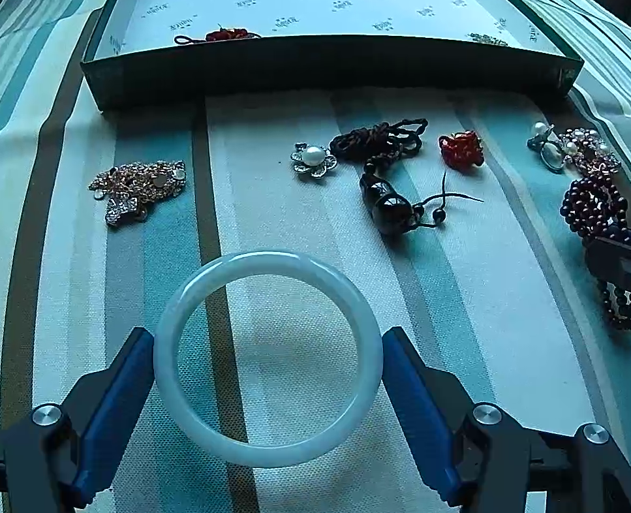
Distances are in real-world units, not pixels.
**If I drew a straight line from pixel (210,239) to pixel (393,324), how long would it be? Reply in plain English.**
The actual distance between pixel (210,239) and pixel (393,324) is close to 8.1 cm.

**Of pixel (393,324) and pixel (166,143), is the latter farther from the camera? True or false?**
true

**Roughly how far is pixel (166,143) from pixel (432,388) in the actual scene? Reply in plain English.**
The vector from pixel (166,143) to pixel (432,388) has a length of 16.6 cm.

**In this picture, how far from the camera is pixel (432,388)? Reply in plain English.**
The depth of pixel (432,388) is 9.0 cm.

